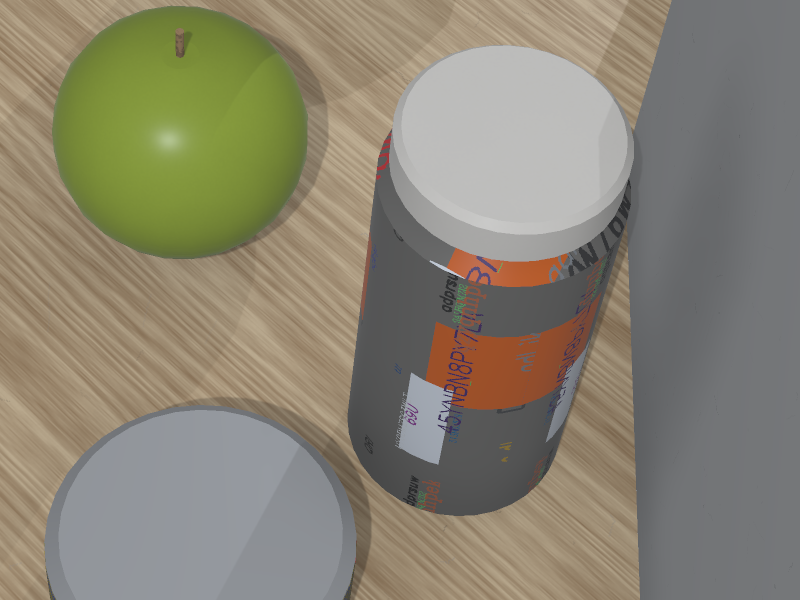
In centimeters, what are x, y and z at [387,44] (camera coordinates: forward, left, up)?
(67.2, 0.4, 9.0)

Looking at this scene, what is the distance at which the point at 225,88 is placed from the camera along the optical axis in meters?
0.563

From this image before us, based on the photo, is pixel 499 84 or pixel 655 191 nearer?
pixel 499 84

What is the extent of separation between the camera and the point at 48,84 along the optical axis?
649mm

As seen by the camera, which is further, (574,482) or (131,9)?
(131,9)

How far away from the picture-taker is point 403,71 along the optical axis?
666mm

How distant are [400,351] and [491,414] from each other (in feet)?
0.103

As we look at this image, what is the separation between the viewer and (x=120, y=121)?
559mm

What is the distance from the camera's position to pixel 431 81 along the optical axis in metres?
0.473

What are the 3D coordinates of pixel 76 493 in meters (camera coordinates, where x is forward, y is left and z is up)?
(0.524, 0.089, -0.053)

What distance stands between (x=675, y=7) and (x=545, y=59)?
0.112 m

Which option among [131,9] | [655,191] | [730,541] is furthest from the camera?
[131,9]

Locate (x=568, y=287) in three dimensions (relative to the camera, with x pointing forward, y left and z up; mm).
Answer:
(472, -42, 3)

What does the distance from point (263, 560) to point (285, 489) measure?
2.3 cm

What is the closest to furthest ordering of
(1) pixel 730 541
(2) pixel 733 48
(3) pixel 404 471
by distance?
(1) pixel 730 541 < (2) pixel 733 48 < (3) pixel 404 471

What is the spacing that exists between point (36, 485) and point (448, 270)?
0.543 feet

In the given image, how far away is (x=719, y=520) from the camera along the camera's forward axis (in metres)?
0.463

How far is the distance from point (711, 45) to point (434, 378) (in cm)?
11.8

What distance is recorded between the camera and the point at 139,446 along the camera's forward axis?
534 mm

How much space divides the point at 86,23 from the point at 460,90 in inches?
9.22

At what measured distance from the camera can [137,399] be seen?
583 mm

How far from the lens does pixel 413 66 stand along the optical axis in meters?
0.668
